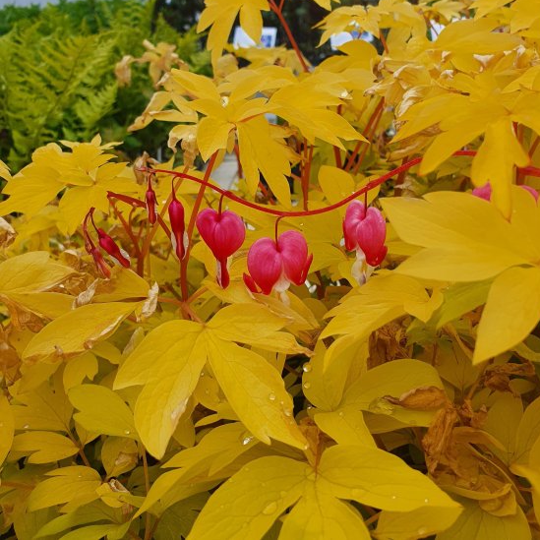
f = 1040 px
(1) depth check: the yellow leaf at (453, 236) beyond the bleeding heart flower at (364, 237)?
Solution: No
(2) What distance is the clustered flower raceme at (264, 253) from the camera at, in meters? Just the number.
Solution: 0.382
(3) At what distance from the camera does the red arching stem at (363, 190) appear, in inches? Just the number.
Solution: 14.9
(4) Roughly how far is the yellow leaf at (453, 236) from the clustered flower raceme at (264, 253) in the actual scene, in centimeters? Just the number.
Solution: 8.8
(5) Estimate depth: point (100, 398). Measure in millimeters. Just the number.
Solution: 396
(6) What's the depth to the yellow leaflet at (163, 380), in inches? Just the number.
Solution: 13.5
